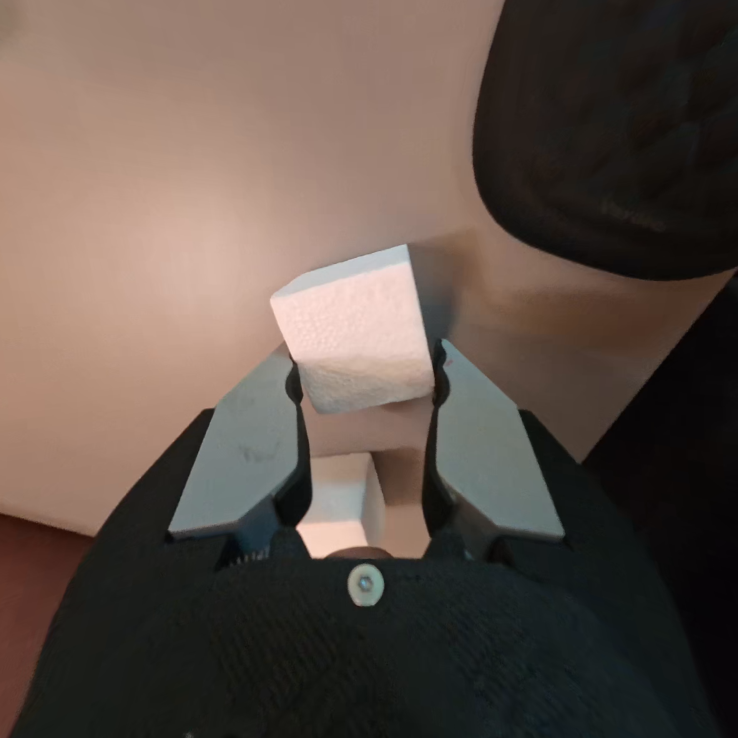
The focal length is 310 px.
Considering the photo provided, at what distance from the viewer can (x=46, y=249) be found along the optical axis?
0.502 ft

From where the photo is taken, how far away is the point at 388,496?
208 millimetres

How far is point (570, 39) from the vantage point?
3.57 inches

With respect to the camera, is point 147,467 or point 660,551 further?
point 147,467

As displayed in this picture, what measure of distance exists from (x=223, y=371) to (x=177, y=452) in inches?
4.20

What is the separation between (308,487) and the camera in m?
0.077

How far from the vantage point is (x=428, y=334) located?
155 mm

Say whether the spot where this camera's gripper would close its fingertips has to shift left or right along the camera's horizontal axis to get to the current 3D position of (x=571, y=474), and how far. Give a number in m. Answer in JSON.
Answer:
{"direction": "right", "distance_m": 0.048}

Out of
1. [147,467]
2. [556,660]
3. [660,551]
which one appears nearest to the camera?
[556,660]

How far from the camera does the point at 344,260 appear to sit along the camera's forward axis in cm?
14.2

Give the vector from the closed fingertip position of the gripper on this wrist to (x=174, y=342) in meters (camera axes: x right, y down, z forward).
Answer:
(-0.107, 0.000, 0.018)

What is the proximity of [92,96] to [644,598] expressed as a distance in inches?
8.86

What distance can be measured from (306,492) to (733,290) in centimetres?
20.8

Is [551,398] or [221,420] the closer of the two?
[221,420]

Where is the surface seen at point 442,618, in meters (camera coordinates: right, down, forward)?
(0.011, 0.037, 0.046)

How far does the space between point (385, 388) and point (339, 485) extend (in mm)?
86

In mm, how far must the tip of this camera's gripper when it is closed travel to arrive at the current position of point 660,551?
204

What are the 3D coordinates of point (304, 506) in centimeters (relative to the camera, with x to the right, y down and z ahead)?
(-1.6, 3.4, 7.6)

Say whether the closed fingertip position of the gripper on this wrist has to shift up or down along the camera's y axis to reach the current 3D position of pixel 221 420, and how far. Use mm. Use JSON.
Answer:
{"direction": "down", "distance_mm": 29}

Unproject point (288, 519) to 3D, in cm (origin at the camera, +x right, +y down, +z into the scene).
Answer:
(-1.9, 3.5, 7.2)

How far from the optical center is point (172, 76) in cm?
11.7

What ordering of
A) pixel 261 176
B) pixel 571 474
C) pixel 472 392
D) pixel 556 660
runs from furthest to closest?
pixel 261 176 → pixel 472 392 → pixel 571 474 → pixel 556 660

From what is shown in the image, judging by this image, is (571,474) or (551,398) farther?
(551,398)

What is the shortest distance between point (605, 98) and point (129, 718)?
6.77 inches

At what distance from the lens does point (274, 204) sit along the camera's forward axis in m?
0.135

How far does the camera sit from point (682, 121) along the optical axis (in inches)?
3.74
